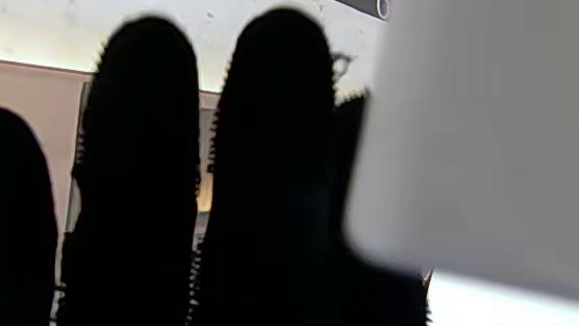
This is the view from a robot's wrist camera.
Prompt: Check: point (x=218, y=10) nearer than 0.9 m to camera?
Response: yep

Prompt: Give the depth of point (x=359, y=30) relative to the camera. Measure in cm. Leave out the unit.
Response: 71.1

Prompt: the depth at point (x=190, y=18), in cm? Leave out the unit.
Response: 52.5

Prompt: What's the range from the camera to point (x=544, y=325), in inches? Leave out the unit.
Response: 43.4

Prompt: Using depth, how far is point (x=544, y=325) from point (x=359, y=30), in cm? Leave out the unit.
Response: 72.7

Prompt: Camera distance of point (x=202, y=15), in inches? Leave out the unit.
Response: 21.0

